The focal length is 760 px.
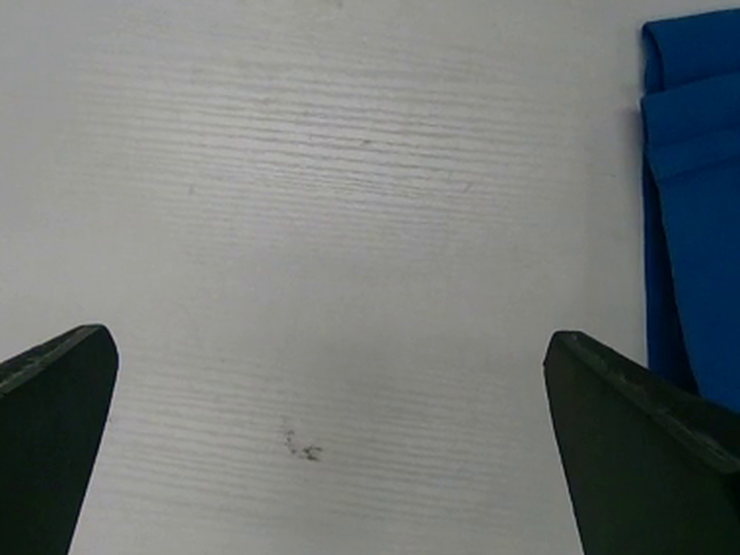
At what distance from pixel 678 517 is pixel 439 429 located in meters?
0.229

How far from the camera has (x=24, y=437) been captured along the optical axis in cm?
11.1

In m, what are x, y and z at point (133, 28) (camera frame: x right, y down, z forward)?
(-0.097, -0.103, 0.308)

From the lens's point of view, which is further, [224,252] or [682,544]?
[224,252]

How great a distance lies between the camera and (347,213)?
31.3 cm

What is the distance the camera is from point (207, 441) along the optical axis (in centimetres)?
31.7

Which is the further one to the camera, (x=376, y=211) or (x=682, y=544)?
(x=376, y=211)

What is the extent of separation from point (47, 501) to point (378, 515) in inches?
8.56

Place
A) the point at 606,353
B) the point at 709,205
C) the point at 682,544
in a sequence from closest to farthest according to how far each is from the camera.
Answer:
1. the point at 682,544
2. the point at 606,353
3. the point at 709,205

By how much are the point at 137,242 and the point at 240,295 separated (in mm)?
48

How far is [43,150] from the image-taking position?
31.1 centimetres

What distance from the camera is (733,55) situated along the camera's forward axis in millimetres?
306

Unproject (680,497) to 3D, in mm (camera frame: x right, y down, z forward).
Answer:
(37, 26, 91)

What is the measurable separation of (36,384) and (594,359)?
0.088 metres

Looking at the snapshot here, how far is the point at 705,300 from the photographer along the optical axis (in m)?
0.310

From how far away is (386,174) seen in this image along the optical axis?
313 millimetres

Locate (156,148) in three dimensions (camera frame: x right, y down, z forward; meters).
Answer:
(-0.088, -0.053, 0.311)

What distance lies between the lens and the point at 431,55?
0.311 metres

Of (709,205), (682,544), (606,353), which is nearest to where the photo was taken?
(682,544)

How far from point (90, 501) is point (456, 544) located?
15.4 cm

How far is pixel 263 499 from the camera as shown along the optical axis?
319 mm

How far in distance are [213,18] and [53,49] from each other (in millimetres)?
67

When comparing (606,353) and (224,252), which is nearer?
(606,353)
